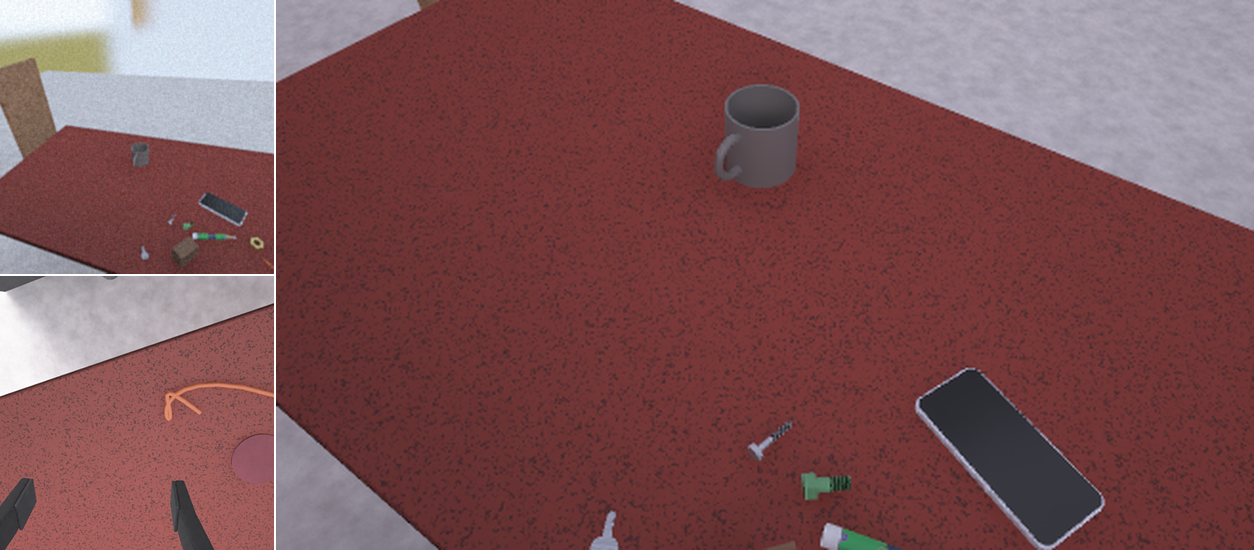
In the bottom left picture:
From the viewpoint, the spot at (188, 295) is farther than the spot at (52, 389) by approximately 77.5 centimeters.
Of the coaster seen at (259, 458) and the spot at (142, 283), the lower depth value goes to the coaster seen at (259, 458).
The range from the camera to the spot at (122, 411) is 43.9 centimeters.
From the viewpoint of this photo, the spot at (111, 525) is 51.3 centimeters away.
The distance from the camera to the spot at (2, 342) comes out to 128.4 centimeters.
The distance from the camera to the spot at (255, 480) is 47.1 centimeters.
